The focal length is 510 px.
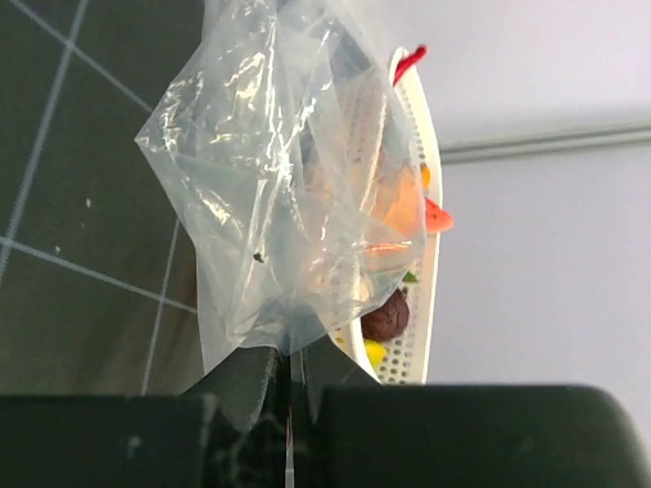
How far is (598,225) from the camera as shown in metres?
0.80

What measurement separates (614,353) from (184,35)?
27.92 inches

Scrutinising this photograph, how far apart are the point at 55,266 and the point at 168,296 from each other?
0.272 ft

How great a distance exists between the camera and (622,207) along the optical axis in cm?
79.9

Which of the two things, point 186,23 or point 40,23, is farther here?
point 186,23

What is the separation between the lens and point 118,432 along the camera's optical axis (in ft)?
0.10

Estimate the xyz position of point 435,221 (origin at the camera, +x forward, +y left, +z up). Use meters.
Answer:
(0.613, -0.132, 0.027)

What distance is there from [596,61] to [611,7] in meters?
0.10

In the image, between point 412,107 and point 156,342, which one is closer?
point 156,342

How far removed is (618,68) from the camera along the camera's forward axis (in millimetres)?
708

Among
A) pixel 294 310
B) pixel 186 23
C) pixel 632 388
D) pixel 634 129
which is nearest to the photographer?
pixel 294 310

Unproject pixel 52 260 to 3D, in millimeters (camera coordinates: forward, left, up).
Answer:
(237, 133, -8)

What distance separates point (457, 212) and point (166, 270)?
684 mm

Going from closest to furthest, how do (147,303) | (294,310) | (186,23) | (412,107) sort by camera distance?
(294,310), (147,303), (186,23), (412,107)

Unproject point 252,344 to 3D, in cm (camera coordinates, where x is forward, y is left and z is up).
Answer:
(10.7, 1.6, -2.2)

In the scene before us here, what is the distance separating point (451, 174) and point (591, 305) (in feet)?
1.06

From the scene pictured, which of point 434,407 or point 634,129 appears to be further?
point 634,129

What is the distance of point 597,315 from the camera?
2.490 ft

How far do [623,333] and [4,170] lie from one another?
31.06 inches

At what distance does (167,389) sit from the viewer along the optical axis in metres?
0.31

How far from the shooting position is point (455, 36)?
67.2 cm

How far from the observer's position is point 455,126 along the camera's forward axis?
871 millimetres

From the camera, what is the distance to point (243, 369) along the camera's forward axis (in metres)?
0.09
